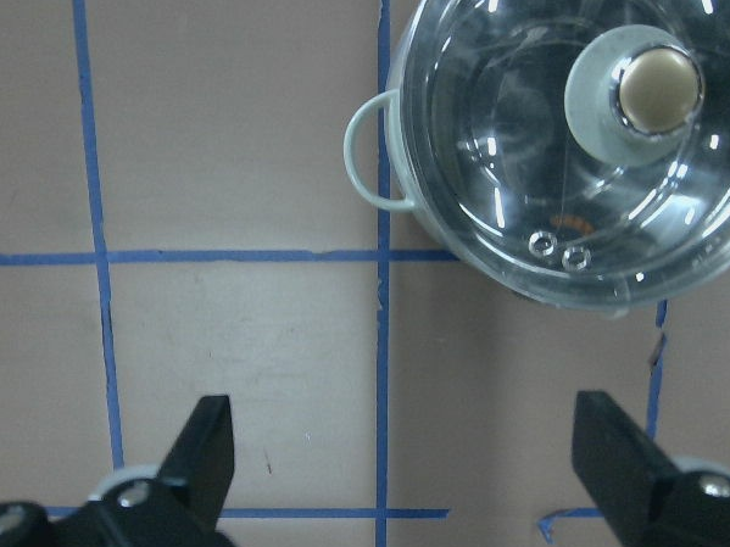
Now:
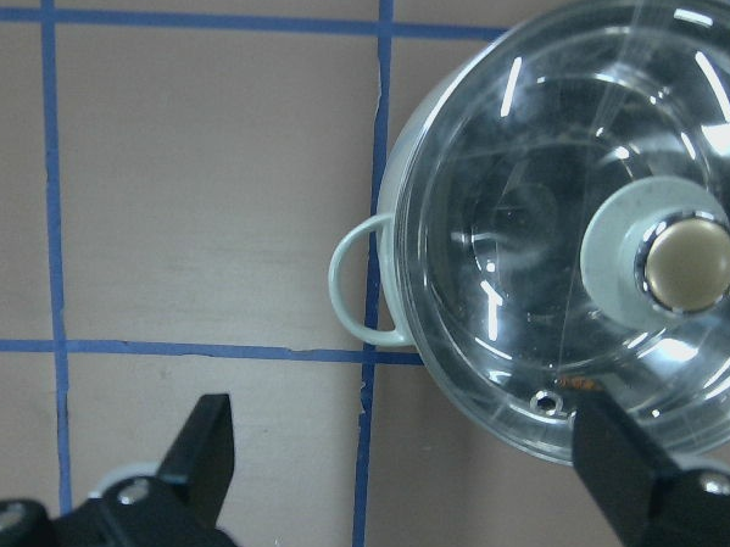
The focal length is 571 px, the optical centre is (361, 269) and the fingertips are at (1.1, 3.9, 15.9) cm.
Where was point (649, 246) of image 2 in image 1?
[620, 80]
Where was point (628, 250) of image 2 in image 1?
[603, 89]
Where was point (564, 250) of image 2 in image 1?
[558, 135]
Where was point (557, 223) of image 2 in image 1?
[549, 112]
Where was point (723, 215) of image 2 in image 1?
[684, 50]
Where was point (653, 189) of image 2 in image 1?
[625, 36]
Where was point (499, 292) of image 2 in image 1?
[500, 182]
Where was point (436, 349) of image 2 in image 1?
[442, 208]
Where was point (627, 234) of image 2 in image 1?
[601, 76]
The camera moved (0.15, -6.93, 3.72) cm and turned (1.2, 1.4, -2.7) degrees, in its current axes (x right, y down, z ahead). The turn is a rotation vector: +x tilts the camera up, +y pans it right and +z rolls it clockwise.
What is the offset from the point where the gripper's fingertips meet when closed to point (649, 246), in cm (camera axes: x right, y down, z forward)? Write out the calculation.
Same point in image 1: (620, 80)
Lens distortion: small
With the camera's turn undone = (620, 80) rotated by (-1.2, -1.4, 2.7) degrees = (610, 107)
Parallax in y = 107 - 246 = -139 px
Pixels from centre = 107 - 269 = -162 px
Depth = (focal length * move down - pixels from centre * move ahead) / parallax = (571 * (-6.93) - (-162) * 3.72) / (-139) = (-3957.03 - (-602.64)) / (-139) = -3354.39 / (-139) = 24.1 cm
Right of the camera = (x - centre x) * depth / focal length = (649 - 361) * 24.1 / 571 = 12.2 cm
Down from the camera = (y - centre y) * depth / focal length = (246 - 269) * 24.1 / 571 = -1.0 cm
From the fingertips = (right, down, depth) - fingertips = (12.2, -1.0, 24.1) - (1.1, 3.9, 15.9) = (11.1, -4.9, 8.2) cm
Is that point where the fingertips would close? no
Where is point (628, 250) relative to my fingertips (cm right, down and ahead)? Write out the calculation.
Same point in image 1: (603, 89)
Lens distortion: small
With the camera's turn undone = (603, 89) rotated by (-1.2, -1.4, 2.7) degrees = (593, 115)
Parallax in y = 115 - 250 = -135 px
Pixels from centre = 115 - 269 = -154 px
Depth = (focal length * move down - pixels from centre * move ahead) / parallax = (571 * (-6.93) - (-154) * 3.72) / (-135) = (-3957.03 - (-572.88)) / (-135) = -3384.15 / (-135) = 25.1 cm
Right of the camera = (x - centre x) * depth / focal length = (628 - 361) * 25.1 / 571 = 11.7 cm
Down from the camera = (y - centre y) * depth / focal length = (250 - 269) * 25.1 / 571 = -0.8 cm
From the fingertips = (right, down, depth) - fingertips = (11.7, -0.8, 25.1) - (1.1, 3.9, 15.9) = (10.6, -4.7, 9.2) cm
Is that point where the fingertips would close? no
